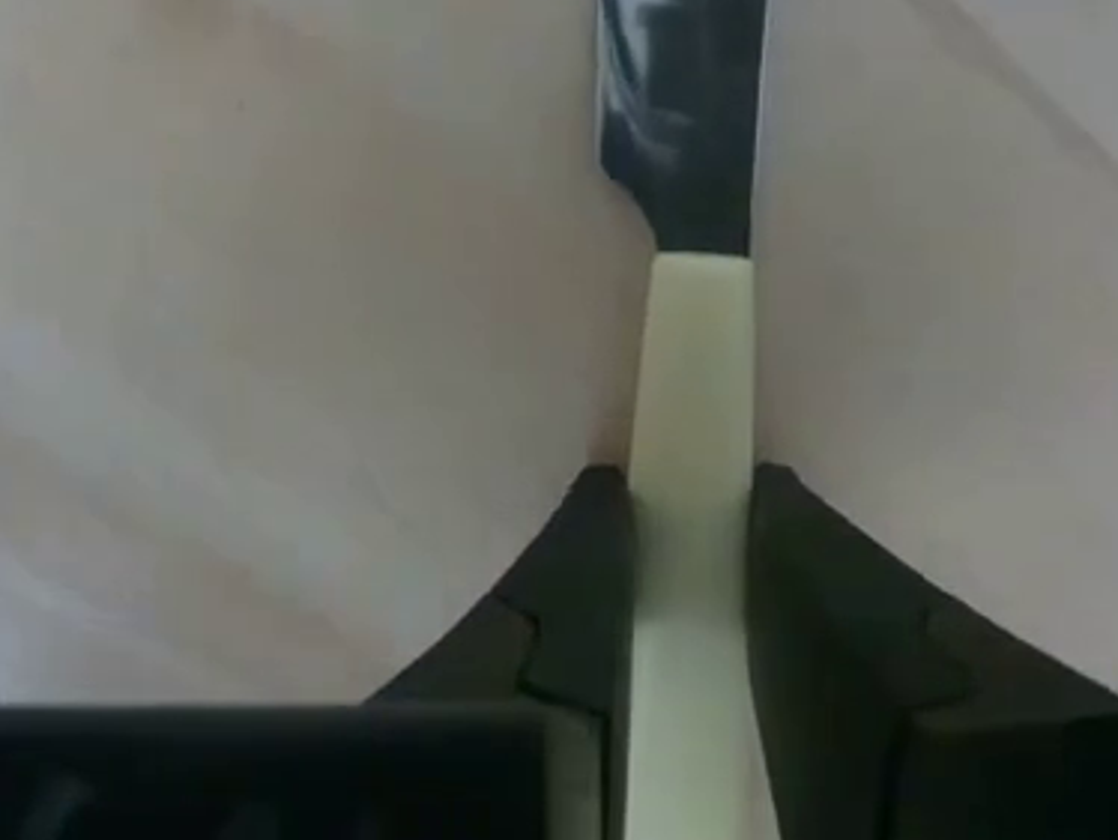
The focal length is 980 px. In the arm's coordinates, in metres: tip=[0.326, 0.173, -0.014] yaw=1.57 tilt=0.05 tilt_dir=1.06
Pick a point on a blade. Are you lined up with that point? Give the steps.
Blade: pixel (683, 4)
Spot straight below the gripper: (685, 504)
Gap right in the picture ≈ -0.003 m
Gap up in the picture ≈ 0.053 m
Picture right, in the arm's axes = (cos(yaw), sin(yaw)) = (cos(1.57), sin(1.57)) = (0.001, 1.000)
Picture up, in the arm's axes = (-sin(yaw), cos(yaw)) = (-1.000, 0.001)
Move = gap right · picture right + gap up · picture up = -0.003 · (0.001, 1.000) + 0.053 · (-1.000, 0.001) = (-0.053, -0.003) m
Target = tip + move = (0.326, 0.173) + (-0.053, -0.003) = (0.273, 0.170) m
Length of the move = √((-0.053)² + (-0.003)²) = 0.053 m
Lined up (within 0.02 m)? 0.053 ≥ 0.02, so no
